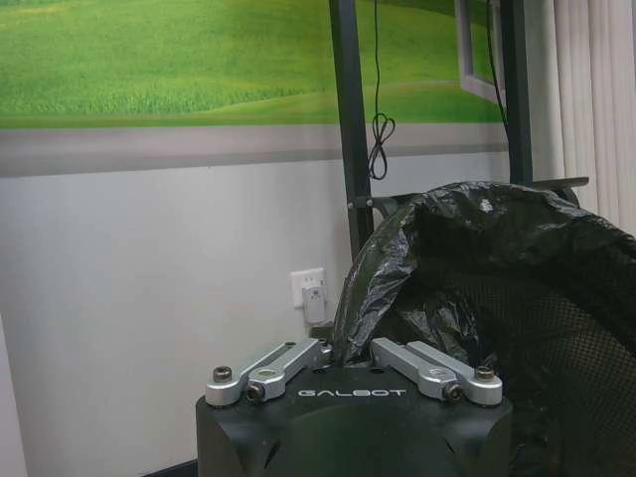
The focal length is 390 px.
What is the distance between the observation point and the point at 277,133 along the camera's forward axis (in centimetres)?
88.9

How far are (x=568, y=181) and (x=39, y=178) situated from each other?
1.059 m

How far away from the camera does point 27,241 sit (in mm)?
711

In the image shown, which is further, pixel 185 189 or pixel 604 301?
pixel 185 189

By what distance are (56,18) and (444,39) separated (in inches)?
35.80

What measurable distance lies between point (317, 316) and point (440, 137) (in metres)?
0.593

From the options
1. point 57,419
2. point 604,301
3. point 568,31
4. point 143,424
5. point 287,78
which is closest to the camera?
point 604,301

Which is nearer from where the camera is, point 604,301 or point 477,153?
point 604,301

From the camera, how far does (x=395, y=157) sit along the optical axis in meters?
1.015

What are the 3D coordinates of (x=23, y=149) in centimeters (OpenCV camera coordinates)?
(-53.9, -17.1, 70.3)

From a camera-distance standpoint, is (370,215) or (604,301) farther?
(370,215)

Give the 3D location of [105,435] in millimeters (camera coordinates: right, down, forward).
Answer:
(-430, 386, 777)

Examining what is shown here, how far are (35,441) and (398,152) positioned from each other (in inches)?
39.54

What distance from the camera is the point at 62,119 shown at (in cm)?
72.5

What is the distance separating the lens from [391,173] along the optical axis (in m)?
1.011

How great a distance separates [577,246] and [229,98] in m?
0.769

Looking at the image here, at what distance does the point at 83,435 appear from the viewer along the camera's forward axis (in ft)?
2.500

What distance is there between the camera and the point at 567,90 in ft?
3.449

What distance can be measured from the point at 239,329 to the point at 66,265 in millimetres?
366

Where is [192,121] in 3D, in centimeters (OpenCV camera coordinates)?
(-26.8, -25.6, 81.6)

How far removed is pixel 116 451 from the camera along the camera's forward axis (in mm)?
786

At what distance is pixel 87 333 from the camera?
757mm

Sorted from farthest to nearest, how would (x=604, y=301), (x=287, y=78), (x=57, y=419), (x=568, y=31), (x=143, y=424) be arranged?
(x=568, y=31) > (x=287, y=78) > (x=143, y=424) > (x=57, y=419) > (x=604, y=301)
